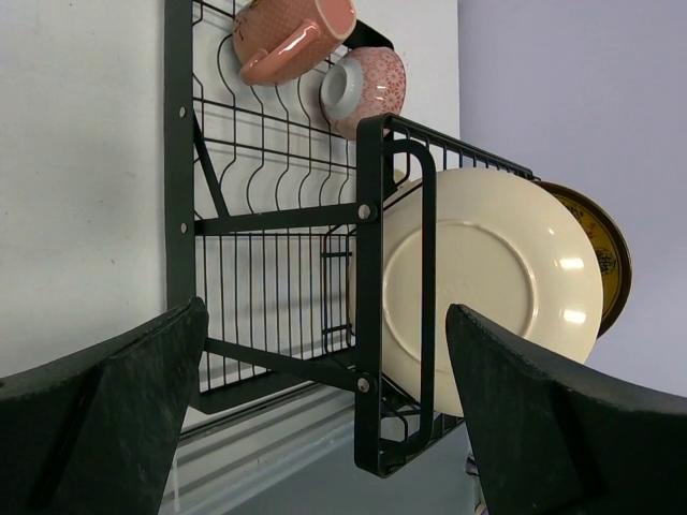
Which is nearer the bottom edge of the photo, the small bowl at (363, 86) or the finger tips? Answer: the finger tips
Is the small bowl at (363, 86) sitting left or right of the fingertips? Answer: right
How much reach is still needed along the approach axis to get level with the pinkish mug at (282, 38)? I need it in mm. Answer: 310
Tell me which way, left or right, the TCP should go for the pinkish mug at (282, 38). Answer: left
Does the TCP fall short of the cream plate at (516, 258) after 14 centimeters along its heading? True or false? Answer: false
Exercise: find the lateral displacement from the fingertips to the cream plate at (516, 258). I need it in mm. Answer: 98 right
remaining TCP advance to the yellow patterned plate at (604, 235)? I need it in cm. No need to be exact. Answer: 13
